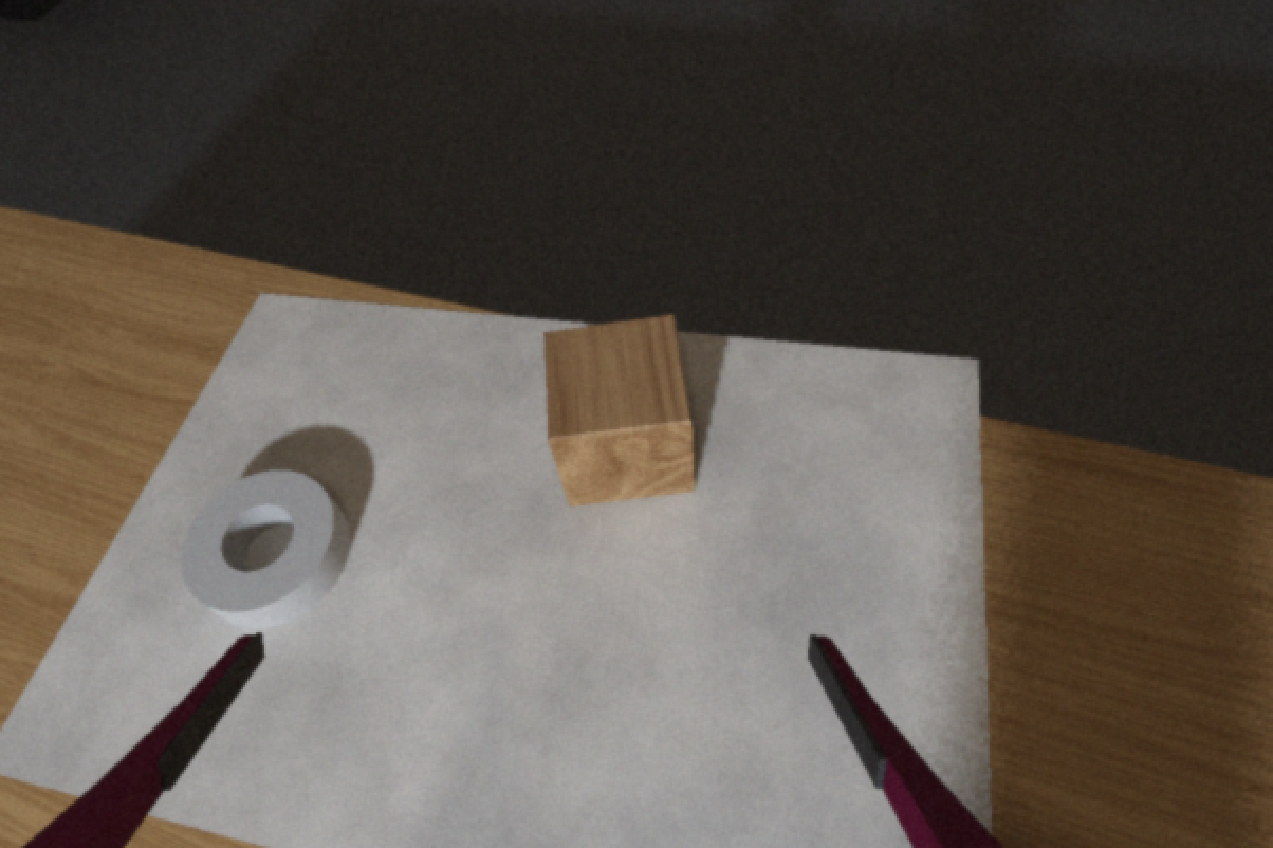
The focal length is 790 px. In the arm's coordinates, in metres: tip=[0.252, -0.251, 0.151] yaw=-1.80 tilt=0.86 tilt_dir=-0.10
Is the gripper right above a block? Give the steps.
Block: at (618, 411)
Spot straight below the gripper: (631, 810)
Offset right in the picture ≈ 0.005 m
Offset up in the picture ≈ 0.135 m
Picture right, in the arm's axes = (cos(yaw), sin(yaw)) = (cos(-1.80), sin(-1.80)) = (-0.227, -0.974)
Picture up, in the arm's axes = (-sin(yaw), cos(yaw)) = (0.974, -0.227)
Move = offset right × picture right + offset up × picture up = 0.005 × (-0.227, -0.974) + 0.135 × (0.974, -0.227) = (0.130, -0.036) m
Target = tip + move = (0.252, -0.251) + (0.130, -0.036) = (0.382, -0.287) m
Distance to move = √(0.130² + (-0.036)²) = 0.135 m
Lined up (within 0.02 m)? 0.135 ≥ 0.02, so no
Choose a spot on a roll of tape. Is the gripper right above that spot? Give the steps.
Roll of tape: at (242, 525)
Spot straight below the gripper: (631, 810)
Offset right in the picture ≈ -0.169 m
Offset up in the picture ≈ 0.120 m
Picture right, in the arm's axes = (cos(yaw), sin(yaw)) = (cos(-1.80), sin(-1.80)) = (-0.227, -0.974)
Picture up, in the arm's axes = (-sin(yaw), cos(yaw)) = (0.974, -0.227)
Move = offset right × picture right + offset up × picture up = -0.169 × (-0.227, -0.974) + 0.120 × (0.974, -0.227) = (0.155, 0.137) m
Target = tip + move = (0.252, -0.251) + (0.155, 0.137) = (0.407, -0.114) m
Distance to move = √(0.155² + 0.137²) = 0.207 m
Lined up (within 0.02 m)? 0.207 ≥ 0.02, so no
